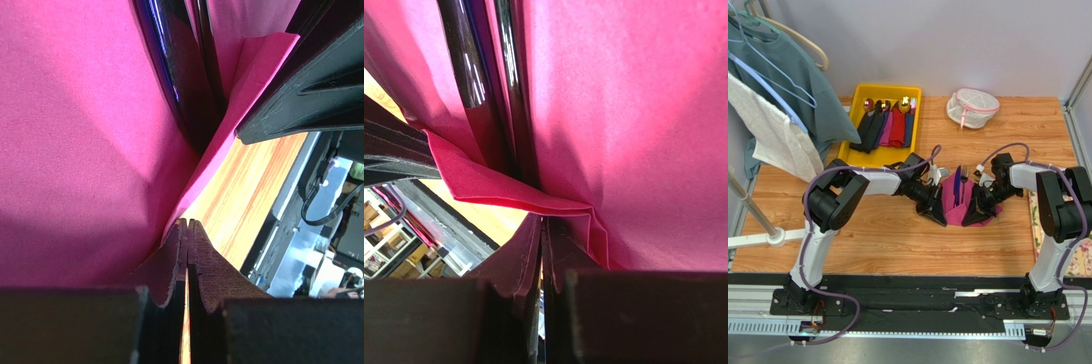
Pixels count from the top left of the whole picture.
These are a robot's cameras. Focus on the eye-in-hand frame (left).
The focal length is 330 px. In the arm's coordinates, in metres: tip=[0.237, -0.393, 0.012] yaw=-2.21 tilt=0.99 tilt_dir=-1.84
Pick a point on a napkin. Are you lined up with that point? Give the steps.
Napkin: at (13, 136)
Spot straight below the gripper: (183, 225)
Offset right in the picture ~ -0.064 m
Offset up in the picture ~ 0.068 m
Picture right, in the arm's axes = (cos(yaw), sin(yaw)) = (cos(-2.21), sin(-2.21)) = (-0.597, -0.803)
Picture up, in the arm's axes = (-sin(yaw), cos(yaw)) = (0.803, -0.597)
Move = offset right * picture right + offset up * picture up = -0.064 * (-0.597, -0.803) + 0.068 * (0.803, -0.597) = (0.093, 0.011) m
New position = tip + move = (0.237, -0.393) + (0.093, 0.011) = (0.330, -0.382) m
Length of the move = sqrt(0.093**2 + 0.011**2) = 0.094 m
Lined up (within 0.02 m)? 0.094 >= 0.02, so no
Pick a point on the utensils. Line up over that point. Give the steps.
Utensils: at (176, 69)
Spot straight below the gripper: (183, 225)
Offset right in the picture ~ -0.010 m
Offset up in the picture ~ 0.072 m
Picture right, in the arm's axes = (cos(yaw), sin(yaw)) = (cos(-2.21), sin(-2.21)) = (-0.597, -0.803)
Picture up, in the arm's axes = (-sin(yaw), cos(yaw)) = (0.803, -0.597)
Move = offset right * picture right + offset up * picture up = -0.010 * (-0.597, -0.803) + 0.072 * (0.803, -0.597) = (0.064, -0.035) m
New position = tip + move = (0.237, -0.393) + (0.064, -0.035) = (0.301, -0.428) m
Length of the move = sqrt(0.064**2 + (-0.035)**2) = 0.073 m
Already lined up (within 0.02 m)? 0.073 >= 0.02, so no
